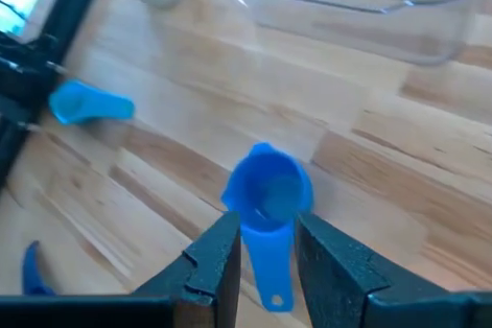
the blue cup along-axis offset from the fingertips	21.7 centimeters
